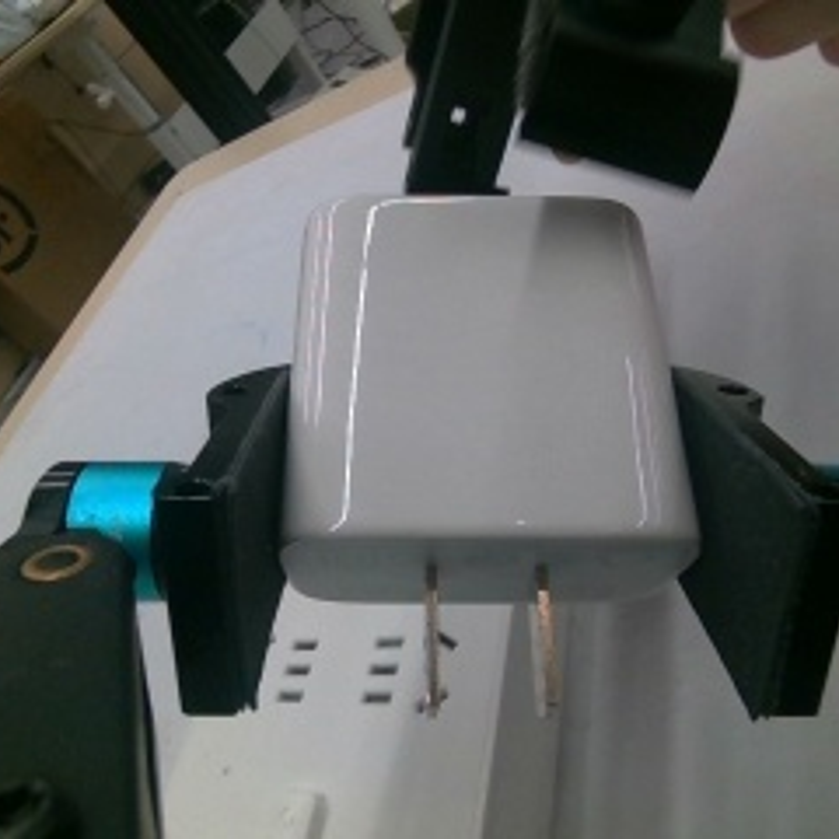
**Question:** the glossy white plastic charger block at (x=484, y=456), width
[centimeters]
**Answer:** Roughly 5 centimeters.

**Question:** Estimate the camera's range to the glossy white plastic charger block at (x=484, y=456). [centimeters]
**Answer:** Roughly 9 centimeters.

